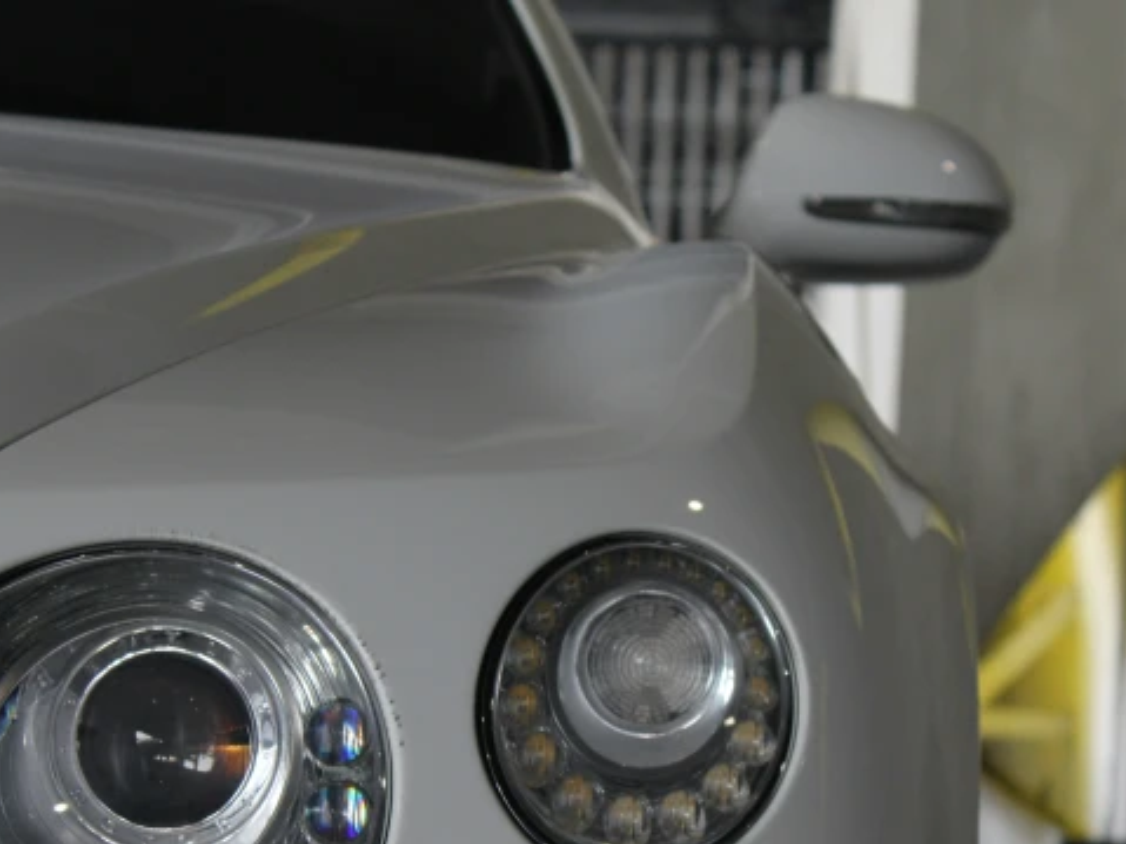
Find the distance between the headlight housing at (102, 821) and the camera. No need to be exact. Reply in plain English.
The depth is 1.2 meters.
